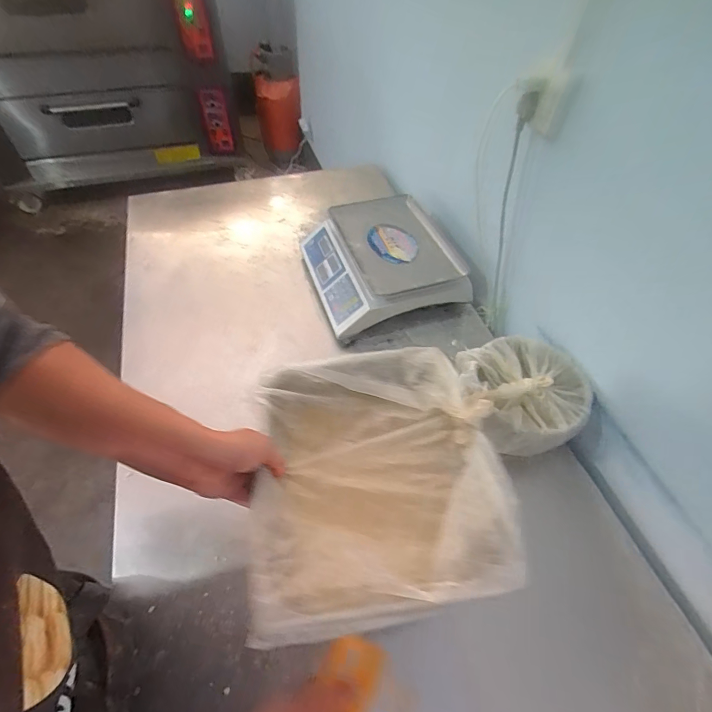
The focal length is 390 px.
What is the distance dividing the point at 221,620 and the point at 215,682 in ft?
0.232

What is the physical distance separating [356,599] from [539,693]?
40.9 centimetres

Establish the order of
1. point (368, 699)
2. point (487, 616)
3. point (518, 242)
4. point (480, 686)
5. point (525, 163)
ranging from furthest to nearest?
point (518, 242) → point (525, 163) → point (487, 616) → point (480, 686) → point (368, 699)

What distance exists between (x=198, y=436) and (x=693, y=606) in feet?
2.400

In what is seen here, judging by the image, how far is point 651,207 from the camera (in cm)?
72.6

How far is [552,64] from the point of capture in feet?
1.735

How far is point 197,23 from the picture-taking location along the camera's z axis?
205.9 centimetres

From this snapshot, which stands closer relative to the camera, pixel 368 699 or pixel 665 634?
pixel 368 699

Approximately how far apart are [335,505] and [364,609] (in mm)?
123

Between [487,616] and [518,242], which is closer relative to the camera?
[487,616]

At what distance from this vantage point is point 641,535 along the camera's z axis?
646mm

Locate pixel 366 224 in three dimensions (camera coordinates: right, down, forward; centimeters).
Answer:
(2.7, -33.1, 98.9)

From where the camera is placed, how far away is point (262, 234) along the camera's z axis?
1.138 m

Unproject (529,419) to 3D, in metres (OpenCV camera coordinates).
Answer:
(0.288, 0.105, 0.655)

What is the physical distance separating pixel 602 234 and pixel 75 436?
3.233 ft

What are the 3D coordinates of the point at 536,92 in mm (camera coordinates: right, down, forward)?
(278, -404, 604)

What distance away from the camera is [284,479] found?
48.7 cm

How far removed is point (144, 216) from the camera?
121.0cm

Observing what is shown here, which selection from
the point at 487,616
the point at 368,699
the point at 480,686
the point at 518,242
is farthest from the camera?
the point at 518,242

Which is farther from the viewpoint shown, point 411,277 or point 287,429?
point 411,277

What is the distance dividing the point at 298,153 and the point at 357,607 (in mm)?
2752

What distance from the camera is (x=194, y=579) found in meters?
0.602

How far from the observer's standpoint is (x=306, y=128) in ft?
7.775
